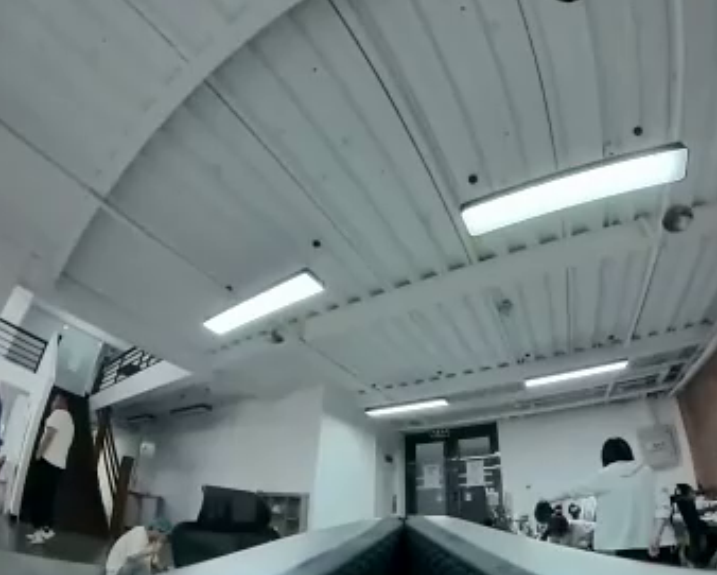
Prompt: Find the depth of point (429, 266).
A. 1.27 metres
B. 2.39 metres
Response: B

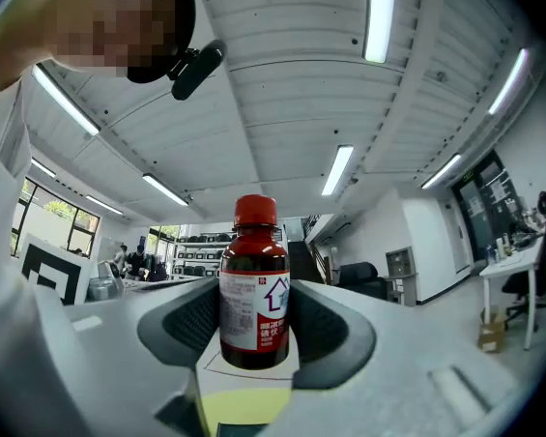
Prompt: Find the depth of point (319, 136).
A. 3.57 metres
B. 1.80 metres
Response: B

